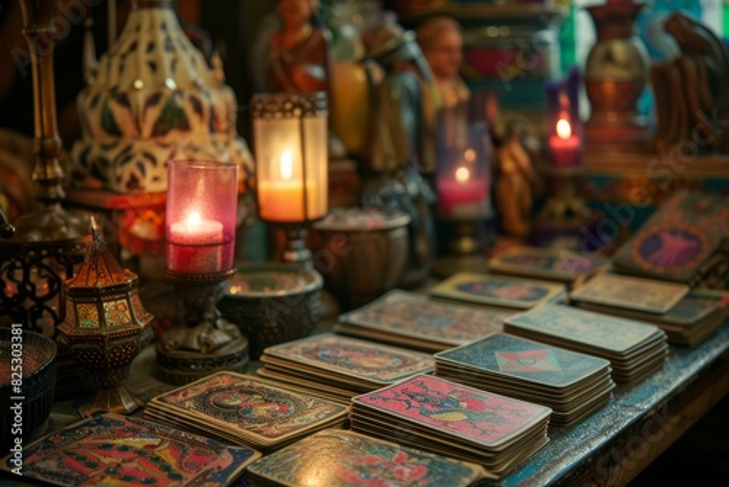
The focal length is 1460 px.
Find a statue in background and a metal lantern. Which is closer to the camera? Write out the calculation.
Statue in background: pixel (515, 182), depth ≈ 142.3 cm
Metal lantern: pixel (105, 325), depth ≈ 93.7 cm
Comparison: 93.7 < 142.3
Closer to the camera: metal lantern
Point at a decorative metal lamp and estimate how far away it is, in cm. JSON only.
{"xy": [200, 271], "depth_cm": 100.0}
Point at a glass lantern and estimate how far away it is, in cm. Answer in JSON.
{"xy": [292, 165], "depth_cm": 112.3}
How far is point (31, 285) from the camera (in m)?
1.001
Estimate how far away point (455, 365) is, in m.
1.000
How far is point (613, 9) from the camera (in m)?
1.417
